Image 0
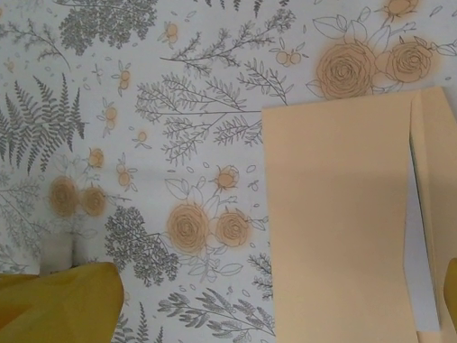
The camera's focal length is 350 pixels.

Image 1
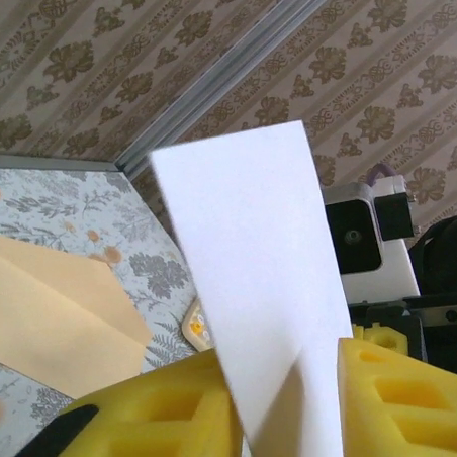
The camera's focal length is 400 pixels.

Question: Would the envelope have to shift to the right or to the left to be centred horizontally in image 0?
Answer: left

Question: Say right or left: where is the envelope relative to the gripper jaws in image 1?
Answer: left

